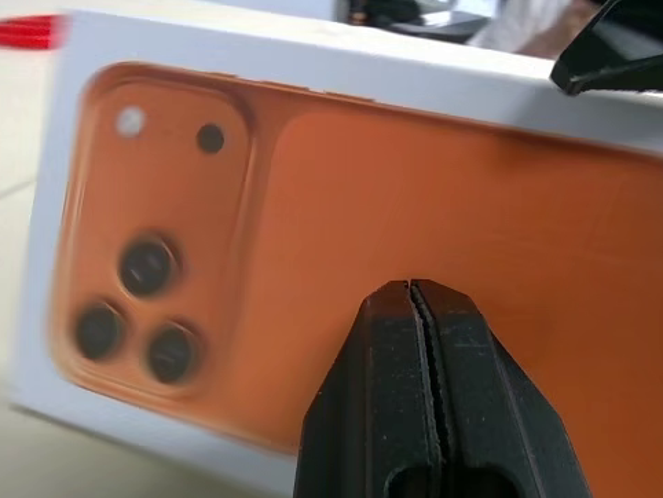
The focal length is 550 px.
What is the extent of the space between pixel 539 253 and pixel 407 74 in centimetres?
4.2

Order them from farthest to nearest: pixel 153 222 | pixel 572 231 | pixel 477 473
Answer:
pixel 153 222, pixel 572 231, pixel 477 473

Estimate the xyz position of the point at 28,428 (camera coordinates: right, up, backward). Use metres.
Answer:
(-0.074, -0.044, -0.135)

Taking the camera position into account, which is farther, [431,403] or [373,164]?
[373,164]

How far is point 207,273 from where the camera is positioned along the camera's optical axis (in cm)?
11.9

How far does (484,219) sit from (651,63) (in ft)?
0.123

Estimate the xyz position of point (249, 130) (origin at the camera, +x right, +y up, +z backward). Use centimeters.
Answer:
(-1.7, 2.5, -11.6)

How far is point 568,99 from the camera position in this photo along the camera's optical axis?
0.318ft

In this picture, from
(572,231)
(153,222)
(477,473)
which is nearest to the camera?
(477,473)

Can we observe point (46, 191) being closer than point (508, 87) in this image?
No

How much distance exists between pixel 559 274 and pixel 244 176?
0.214 ft

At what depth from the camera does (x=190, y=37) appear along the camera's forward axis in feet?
0.385

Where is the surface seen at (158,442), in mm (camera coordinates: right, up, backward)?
(-40, -45, -128)

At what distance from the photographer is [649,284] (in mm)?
93

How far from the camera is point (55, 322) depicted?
132 millimetres

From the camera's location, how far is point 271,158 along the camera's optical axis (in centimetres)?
11.2

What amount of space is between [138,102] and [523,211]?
8.5 centimetres

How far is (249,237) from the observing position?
11.5 cm

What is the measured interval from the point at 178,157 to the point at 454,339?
7.7 centimetres

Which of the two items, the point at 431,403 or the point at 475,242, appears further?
the point at 475,242

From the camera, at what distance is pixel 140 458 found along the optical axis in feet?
0.420

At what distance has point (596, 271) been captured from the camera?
0.095m

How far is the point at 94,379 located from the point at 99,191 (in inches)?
1.75
